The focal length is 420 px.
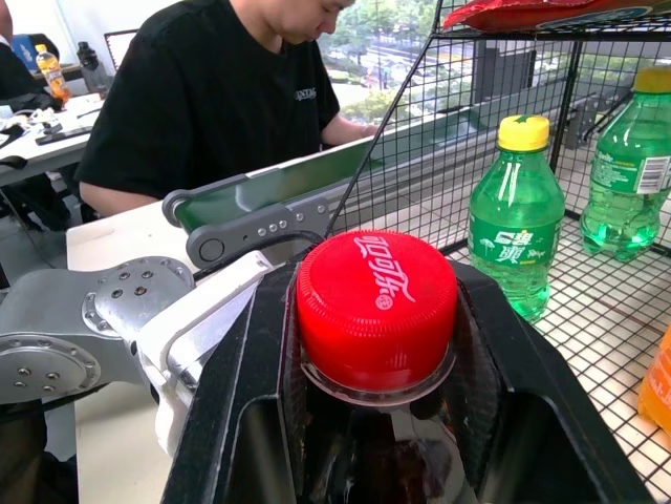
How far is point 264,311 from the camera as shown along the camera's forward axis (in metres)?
0.071

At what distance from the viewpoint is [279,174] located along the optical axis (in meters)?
0.450

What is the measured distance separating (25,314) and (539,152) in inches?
12.04

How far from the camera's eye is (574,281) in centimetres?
35.5

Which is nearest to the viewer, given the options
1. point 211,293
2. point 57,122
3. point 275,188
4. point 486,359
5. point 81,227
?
point 486,359

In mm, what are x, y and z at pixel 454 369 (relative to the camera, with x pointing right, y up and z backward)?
(22, -21, -73)

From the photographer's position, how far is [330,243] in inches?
3.14

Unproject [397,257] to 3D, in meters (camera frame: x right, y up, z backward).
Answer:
(0.012, -0.001, -0.076)

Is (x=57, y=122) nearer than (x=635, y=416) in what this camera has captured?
No

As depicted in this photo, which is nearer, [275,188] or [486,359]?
[486,359]

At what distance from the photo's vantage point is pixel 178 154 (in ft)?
2.241

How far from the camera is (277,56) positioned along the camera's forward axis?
29.42 inches

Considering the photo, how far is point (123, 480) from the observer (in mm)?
252

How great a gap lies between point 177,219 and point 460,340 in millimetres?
399

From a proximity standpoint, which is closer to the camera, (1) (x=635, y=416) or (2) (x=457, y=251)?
(1) (x=635, y=416)

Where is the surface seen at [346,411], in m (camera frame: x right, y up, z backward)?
(0.003, -0.029, -0.074)

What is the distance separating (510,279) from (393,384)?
0.797 ft

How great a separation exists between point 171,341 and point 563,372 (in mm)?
110

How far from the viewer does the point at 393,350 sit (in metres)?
0.065

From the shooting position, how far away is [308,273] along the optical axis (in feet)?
0.242

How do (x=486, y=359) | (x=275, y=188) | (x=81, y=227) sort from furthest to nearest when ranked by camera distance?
(x=81, y=227), (x=275, y=188), (x=486, y=359)

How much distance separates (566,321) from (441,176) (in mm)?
224
